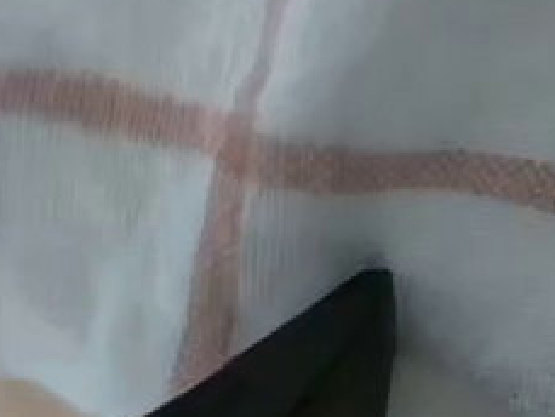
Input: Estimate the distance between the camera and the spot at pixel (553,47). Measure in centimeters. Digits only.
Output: 9.4
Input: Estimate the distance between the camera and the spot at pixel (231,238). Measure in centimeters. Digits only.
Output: 11.8
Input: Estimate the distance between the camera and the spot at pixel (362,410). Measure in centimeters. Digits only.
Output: 8.9
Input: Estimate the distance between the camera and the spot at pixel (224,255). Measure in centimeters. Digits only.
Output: 12.0
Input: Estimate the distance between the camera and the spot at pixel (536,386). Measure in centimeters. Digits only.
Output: 10.3
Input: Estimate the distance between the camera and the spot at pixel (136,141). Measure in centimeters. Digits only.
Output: 13.0
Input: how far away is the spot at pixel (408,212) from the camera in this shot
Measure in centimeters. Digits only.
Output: 10.7
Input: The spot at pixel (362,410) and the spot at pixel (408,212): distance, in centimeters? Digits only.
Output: 3.0
